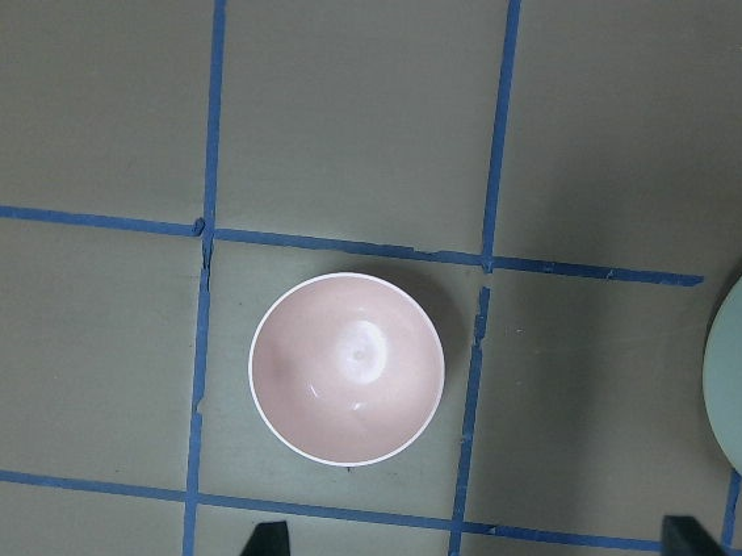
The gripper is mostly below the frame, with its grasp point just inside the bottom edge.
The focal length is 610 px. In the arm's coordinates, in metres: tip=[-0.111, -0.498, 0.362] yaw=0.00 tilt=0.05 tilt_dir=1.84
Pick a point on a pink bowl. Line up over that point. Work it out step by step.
Pink bowl: at (346, 362)
Spot straight below the gripper: (447, 356)
Error right in the image ≈ -0.087 m
Error up in the image ≈ -0.003 m
Image right, in the arm's axes = (cos(yaw), sin(yaw)) = (cos(0.00), sin(0.00)) = (1.000, 0.000)
Image up, in the arm's axes = (-sin(yaw), cos(yaw)) = (0.000, 1.000)
Move = error right × image right + error up × image up = -0.087 × (1.000, 0.000) + (-0.003) × (0.000, 1.000) = (-0.087, -0.003) m
Goal = tip + move = (-0.111, -0.498) + (-0.087, -0.003) = (-0.198, -0.501) m
Distance to move = √((-0.087)² + (-0.003)²) = 0.087 m
Lined up before the move (within 0.02 m)? 0.087 ≥ 0.02, so no
